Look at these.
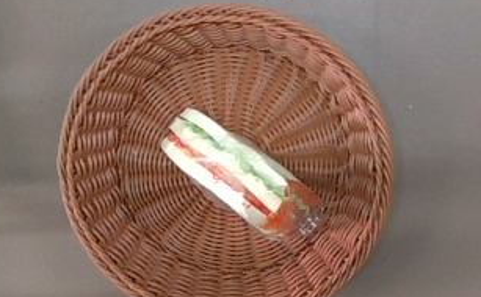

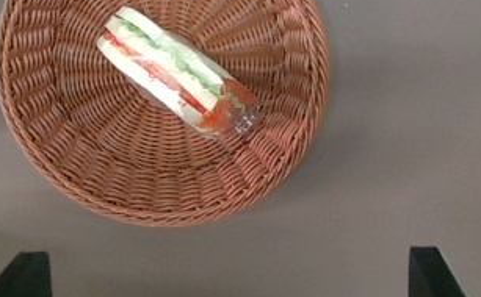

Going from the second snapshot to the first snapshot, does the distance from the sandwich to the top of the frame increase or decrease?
increase

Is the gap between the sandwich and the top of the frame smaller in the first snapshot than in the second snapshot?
no

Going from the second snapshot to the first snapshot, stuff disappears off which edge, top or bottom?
bottom

